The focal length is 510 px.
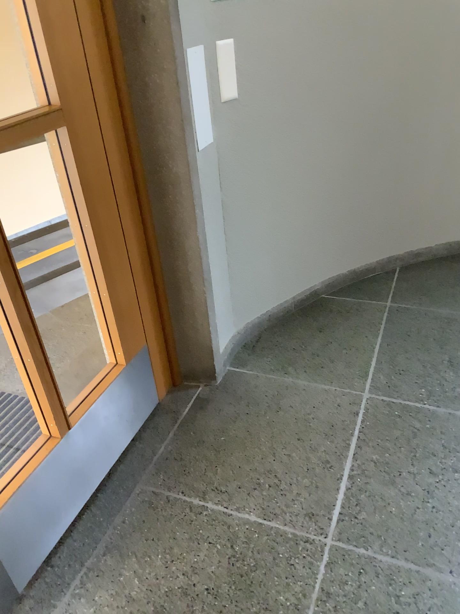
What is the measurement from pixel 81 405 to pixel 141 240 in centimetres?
63

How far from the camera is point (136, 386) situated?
1966 mm

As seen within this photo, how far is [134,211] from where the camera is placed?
181cm

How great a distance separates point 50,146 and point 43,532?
117 centimetres

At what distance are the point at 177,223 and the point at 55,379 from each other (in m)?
0.98

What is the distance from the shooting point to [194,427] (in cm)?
203

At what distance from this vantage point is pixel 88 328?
8.89ft

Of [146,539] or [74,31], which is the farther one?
[146,539]

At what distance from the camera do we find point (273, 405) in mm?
2086

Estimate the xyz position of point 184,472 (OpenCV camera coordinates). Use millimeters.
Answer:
(-159, 616, 1822)

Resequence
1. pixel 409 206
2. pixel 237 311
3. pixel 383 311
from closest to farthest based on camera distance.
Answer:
pixel 237 311
pixel 383 311
pixel 409 206

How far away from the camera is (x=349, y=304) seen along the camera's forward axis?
2686mm

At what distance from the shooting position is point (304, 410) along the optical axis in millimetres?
2045

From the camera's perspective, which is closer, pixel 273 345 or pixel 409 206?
pixel 273 345

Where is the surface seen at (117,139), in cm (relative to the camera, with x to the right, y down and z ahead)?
(-36, -53, 166)

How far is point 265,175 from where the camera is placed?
225 centimetres

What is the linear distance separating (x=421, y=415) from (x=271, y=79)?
1465 millimetres

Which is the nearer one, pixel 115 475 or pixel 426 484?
pixel 426 484

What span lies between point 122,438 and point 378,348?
1.22 meters

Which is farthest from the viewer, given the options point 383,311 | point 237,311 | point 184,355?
point 383,311

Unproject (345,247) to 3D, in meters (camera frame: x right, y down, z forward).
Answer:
(0.63, -0.29, 2.78)

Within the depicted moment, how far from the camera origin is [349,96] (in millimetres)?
2363

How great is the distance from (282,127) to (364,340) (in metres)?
1.05
